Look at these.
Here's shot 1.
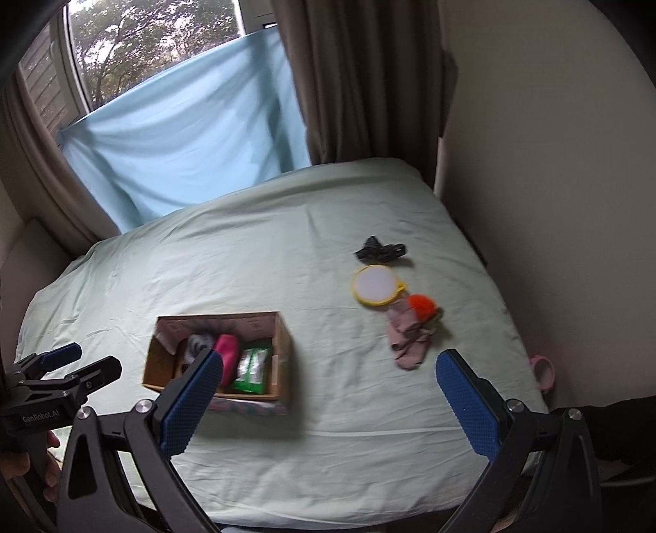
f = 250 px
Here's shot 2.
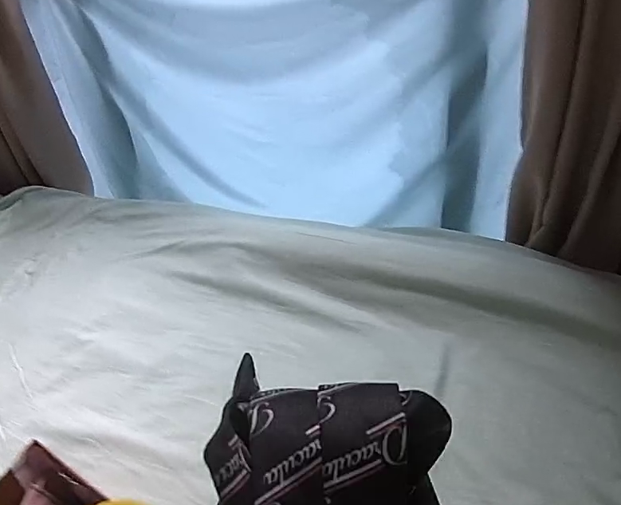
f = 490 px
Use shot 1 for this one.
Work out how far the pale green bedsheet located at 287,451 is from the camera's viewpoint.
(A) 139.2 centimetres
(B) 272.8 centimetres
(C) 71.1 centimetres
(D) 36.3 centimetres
(D)
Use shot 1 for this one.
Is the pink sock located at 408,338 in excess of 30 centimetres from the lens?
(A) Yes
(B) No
(A)
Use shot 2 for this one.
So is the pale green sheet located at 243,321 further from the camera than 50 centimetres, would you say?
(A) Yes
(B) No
(A)
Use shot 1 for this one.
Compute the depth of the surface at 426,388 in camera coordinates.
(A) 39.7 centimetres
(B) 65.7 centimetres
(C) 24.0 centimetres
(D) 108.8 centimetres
(A)
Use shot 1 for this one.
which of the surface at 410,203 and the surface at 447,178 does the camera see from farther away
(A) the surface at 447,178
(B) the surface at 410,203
(A)
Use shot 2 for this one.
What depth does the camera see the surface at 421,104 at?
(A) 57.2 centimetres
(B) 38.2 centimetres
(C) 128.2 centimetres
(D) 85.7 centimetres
(D)
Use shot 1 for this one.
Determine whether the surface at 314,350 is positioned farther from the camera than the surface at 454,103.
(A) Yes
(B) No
(B)
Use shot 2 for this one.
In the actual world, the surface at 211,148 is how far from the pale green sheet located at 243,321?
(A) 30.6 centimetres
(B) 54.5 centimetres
(B)
